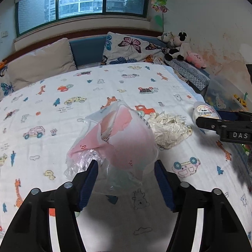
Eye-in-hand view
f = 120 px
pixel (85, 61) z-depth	0.90 m
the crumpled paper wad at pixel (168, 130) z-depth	0.14 m
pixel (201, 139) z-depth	0.19 m
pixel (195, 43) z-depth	0.85 m
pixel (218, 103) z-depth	0.63 m
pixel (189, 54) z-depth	0.88 m
